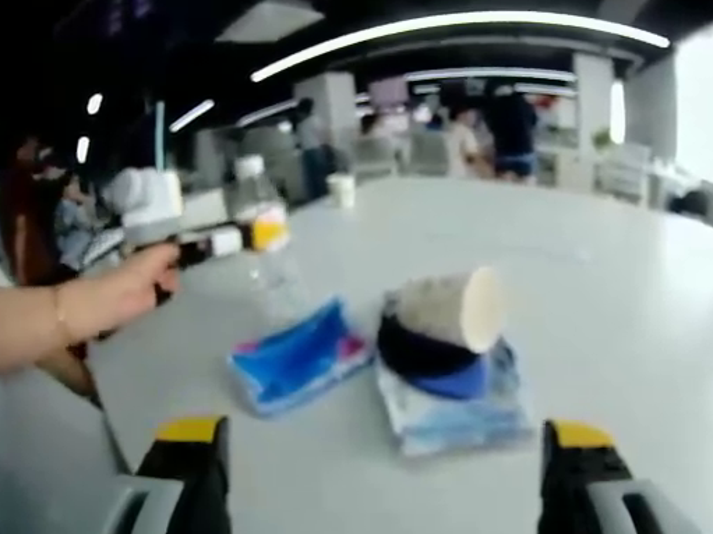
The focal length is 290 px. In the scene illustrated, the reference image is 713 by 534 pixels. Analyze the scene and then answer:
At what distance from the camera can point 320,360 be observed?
27.9 centimetres

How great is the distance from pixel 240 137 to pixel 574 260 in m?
5.577

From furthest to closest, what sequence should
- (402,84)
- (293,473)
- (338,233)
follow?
(402,84)
(338,233)
(293,473)

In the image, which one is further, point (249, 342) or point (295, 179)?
point (295, 179)

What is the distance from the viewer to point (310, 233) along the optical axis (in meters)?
0.654

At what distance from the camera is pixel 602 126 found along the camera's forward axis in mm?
3289

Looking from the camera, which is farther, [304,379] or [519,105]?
[519,105]

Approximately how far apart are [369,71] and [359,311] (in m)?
5.747

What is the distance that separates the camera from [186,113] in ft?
13.826

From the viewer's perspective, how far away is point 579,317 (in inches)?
10.85

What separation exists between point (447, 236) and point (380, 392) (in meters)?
0.368

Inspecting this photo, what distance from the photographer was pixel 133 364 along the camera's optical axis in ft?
1.039

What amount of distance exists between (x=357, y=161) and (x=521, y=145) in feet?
5.246

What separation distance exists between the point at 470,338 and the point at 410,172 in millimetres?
2657

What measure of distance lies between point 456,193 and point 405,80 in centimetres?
289.5

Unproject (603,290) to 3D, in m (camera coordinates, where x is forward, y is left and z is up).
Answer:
(0.309, -0.342, -0.025)

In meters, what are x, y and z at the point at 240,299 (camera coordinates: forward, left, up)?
(0.432, 0.179, -0.047)

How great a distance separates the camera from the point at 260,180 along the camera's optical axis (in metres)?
0.322

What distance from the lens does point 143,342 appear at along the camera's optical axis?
1.193 feet

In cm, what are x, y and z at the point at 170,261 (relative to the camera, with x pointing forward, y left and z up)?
(25.2, 18.3, 0.9)

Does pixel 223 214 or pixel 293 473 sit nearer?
pixel 293 473

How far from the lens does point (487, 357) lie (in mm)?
245

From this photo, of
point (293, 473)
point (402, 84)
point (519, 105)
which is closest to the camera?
point (293, 473)
